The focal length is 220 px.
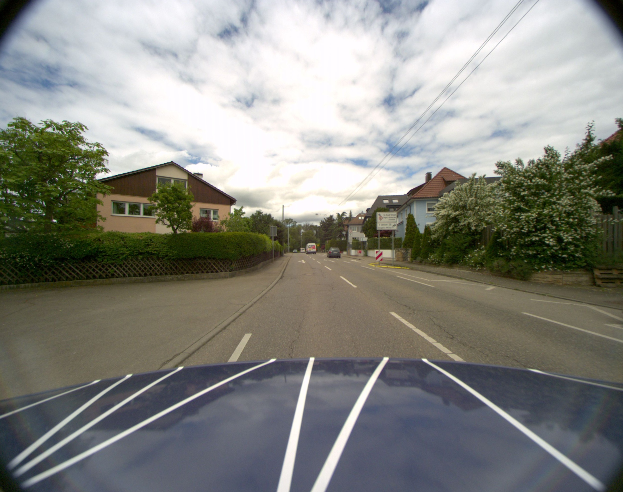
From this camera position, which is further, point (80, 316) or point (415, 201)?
point (415, 201)

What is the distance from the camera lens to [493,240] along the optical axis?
11.0 m

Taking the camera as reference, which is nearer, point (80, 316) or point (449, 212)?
point (80, 316)

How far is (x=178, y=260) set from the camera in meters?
9.86

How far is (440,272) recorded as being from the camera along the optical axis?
13.0 meters

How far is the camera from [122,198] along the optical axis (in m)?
18.1

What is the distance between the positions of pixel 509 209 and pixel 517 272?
2.64 m

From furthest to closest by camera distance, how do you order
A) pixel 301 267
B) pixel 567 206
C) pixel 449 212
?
pixel 301 267
pixel 449 212
pixel 567 206

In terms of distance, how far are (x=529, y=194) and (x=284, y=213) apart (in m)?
30.7

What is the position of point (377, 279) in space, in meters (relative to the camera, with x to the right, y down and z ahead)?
(3.24, 1.54, 11.00)

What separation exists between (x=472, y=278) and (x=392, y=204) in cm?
3729

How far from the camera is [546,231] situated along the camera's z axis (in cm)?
830

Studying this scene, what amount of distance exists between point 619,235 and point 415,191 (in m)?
24.9

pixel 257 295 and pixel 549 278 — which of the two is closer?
pixel 257 295

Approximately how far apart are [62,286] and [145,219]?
38.1ft

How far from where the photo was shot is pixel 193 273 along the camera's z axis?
10.3 metres

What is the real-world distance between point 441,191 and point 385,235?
866 cm

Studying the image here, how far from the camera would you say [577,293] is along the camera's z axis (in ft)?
24.8

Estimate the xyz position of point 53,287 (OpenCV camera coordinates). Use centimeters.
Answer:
(-1034, 155, 871)

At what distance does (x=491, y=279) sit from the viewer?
1021 centimetres

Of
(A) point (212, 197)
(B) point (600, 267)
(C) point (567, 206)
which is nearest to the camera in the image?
(C) point (567, 206)

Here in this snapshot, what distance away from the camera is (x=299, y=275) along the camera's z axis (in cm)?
1263

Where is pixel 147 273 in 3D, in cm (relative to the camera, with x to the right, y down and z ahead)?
(-737, 112, 975)
